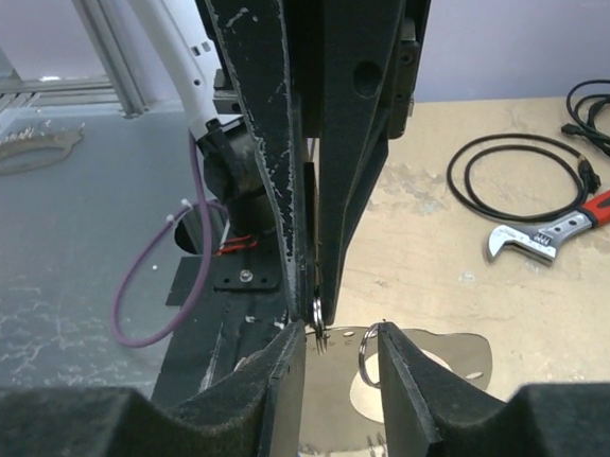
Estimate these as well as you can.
Prompt: What distance separates the red-handled wrench seen at (579, 224) from the point at (516, 100)?
(a) 3.6 cm (b) 13.9 cm (c) 7.1 cm (d) 27.2 cm
Response: d

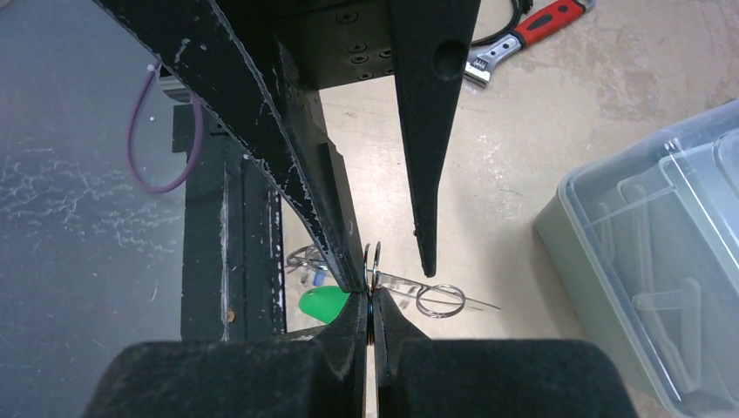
Prompt: What distance separates the point at (538, 75) from the point at (436, 20)?
(a) 68.4 cm (b) 47.7 cm
Response: b

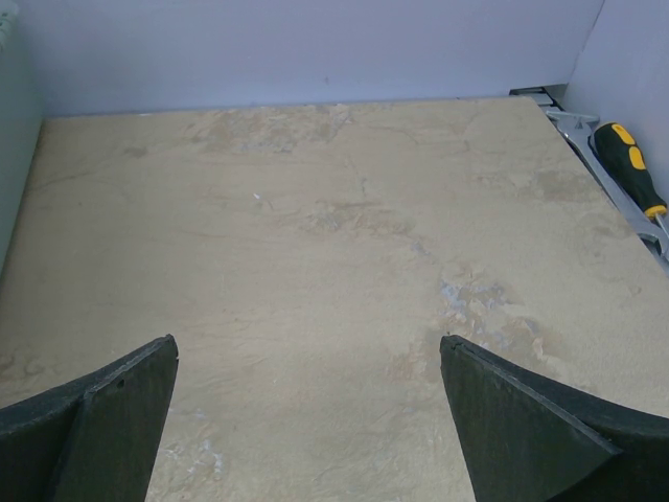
Prompt: What distance separates the point at (269, 146) from the screwdriver seen at (631, 166)?
(a) 21.5 cm (b) 32.4 cm
Response: b

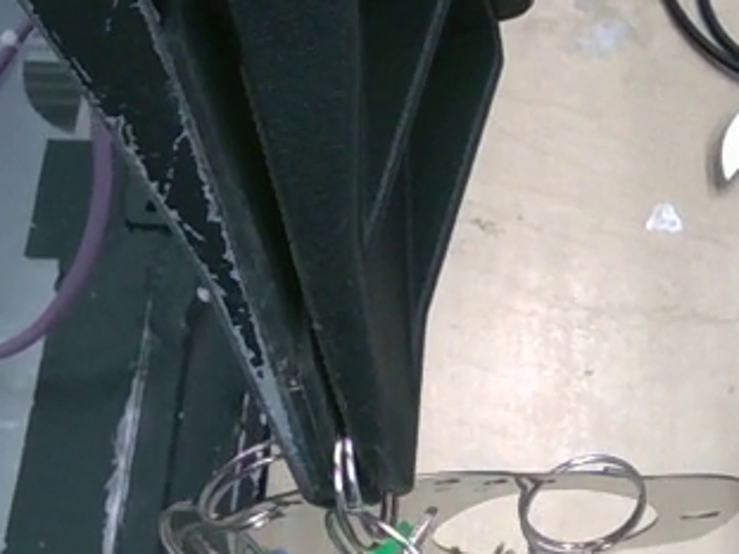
Prompt: What distance separates the point at (725, 86) from the point at (519, 55)?
(a) 19.3 cm (b) 10.8 cm
Response: b

